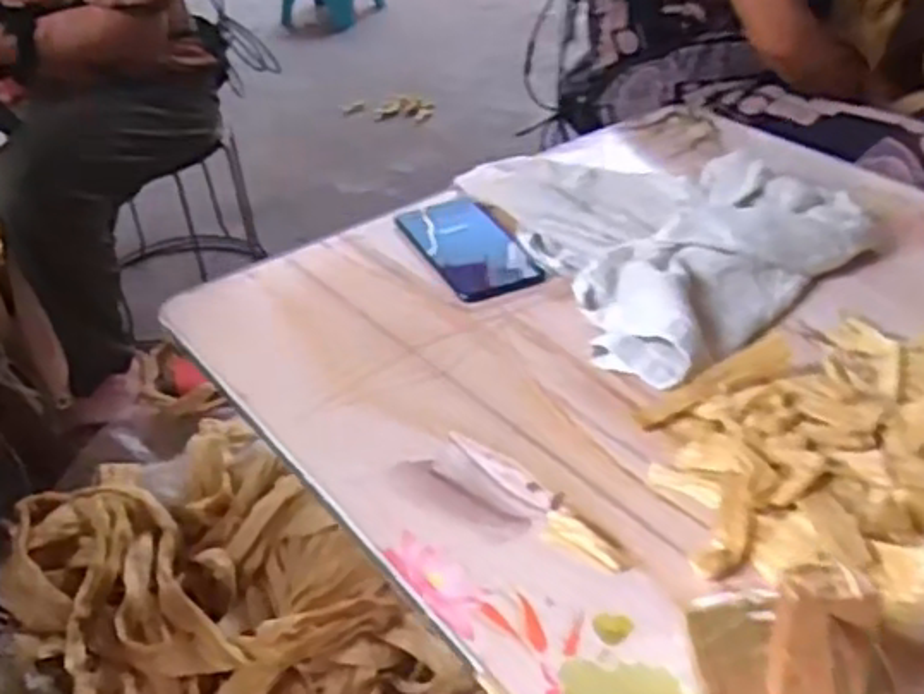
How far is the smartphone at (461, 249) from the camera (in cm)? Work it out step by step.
Opposite edges: (395, 217), (545, 278)
Physical size across the line of sight ≈ 13.3 cm
Size in pixels = √((545 - 395)² + (278 - 217)²) = 162 px
Focal length ≈ 970 px
Depth = focal length × physical size / size in pixels = 970 × 13.3 / 162 = 79.6 cm
